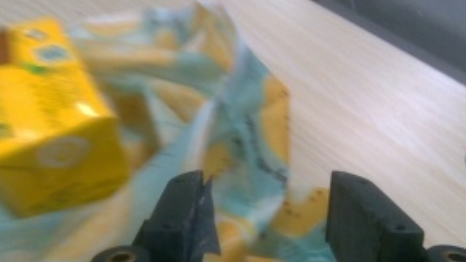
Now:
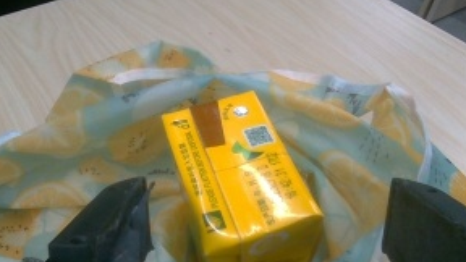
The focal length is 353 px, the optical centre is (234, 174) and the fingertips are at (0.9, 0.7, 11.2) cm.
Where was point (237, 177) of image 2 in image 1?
[20, 90]
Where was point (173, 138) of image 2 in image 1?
out of view
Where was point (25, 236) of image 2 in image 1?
out of view
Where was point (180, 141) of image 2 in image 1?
out of view
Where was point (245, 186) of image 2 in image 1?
[27, 97]
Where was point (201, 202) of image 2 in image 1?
out of view
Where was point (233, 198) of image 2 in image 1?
[13, 108]
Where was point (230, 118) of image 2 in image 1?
[20, 40]
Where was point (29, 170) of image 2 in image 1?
out of view
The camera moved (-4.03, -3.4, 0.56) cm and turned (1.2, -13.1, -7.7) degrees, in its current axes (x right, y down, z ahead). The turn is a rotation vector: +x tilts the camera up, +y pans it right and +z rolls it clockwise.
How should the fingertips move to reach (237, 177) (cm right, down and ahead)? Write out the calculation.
In image 1: (20, 90)
Lens distortion: small
With the camera's turn undone = (20, 90) rotated by (-1.2, 13.1, 7.7) degrees = (130, 86)
Shift in x = 130 - 237 = -107 px
Pixels from centre = 130 - 234 = -104 px
Depth = (focal length * move right - pixels from centre * move ahead) / shift = (353 * (-4.03) - (-104) * 0.56) / (-107) = (-1422.59 - (-58.24)) / (-107) = -1364.35 / (-107) = 12.8 cm
Right of the camera = (x - centre x) * depth / focal length = (237 - 234) * 12.8 / 353 = 0.1 cm
Down from the camera = (y - centre y) * depth / focal length = (177 - 174) * 12.8 / 353 = 0.1 cm
Offset = (right, down, depth) - fingertips = (0.1, 0.1, 12.8) - (0.9, 0.7, 11.2) = (-0.8, -0.6, 1.6) cm
Between the fingers? no
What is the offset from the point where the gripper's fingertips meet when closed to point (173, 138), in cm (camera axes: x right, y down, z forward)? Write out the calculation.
In image 1: out of view, so can't triangulate
Depth by eye: about 13.8 cm
Right of the camera = (x - centre x) * depth / focal length = (173 - 234) * 13.8 / 353 = -2.4 cm
Down from the camera = (y - centre y) * depth / focal length = (138 - 174) * 13.8 / 353 = -1.4 cm
Offset = (right, down, depth) - fingertips = (-2.4, -1.4, 13.8) - (0.9, 0.7, 11.2) = (-3.3, -2.1, 2.6) cm
Between the fingers? no
